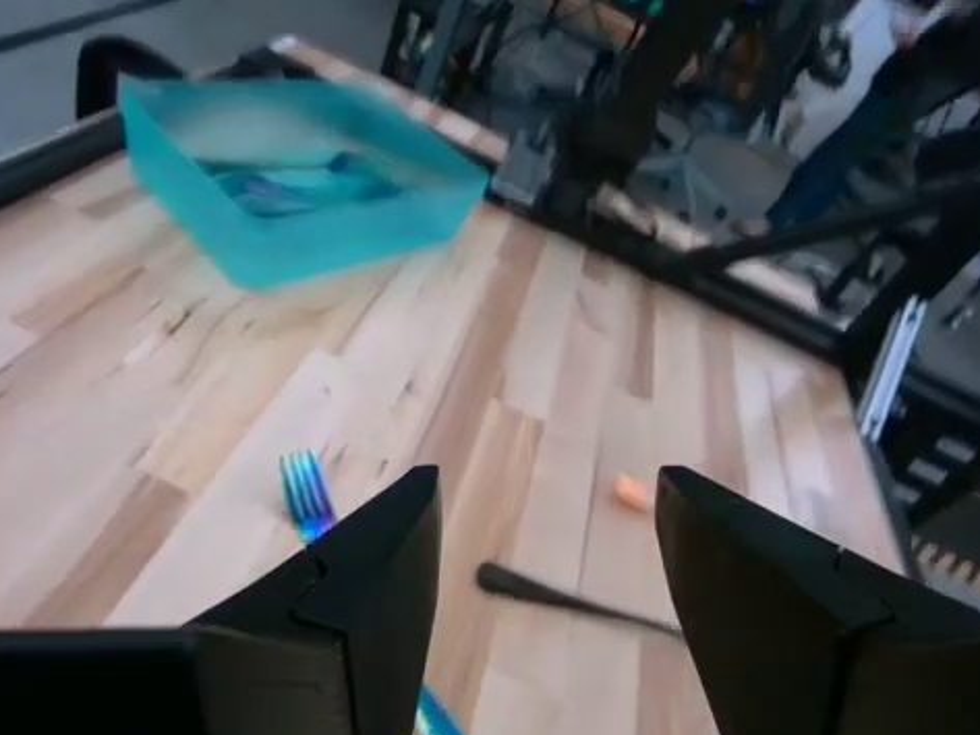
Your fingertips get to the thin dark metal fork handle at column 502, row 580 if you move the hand 0.2 centimeters to the left, 18.7 centimeters down and 22.9 centimeters forward.
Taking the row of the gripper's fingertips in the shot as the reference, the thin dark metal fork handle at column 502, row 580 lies below it.
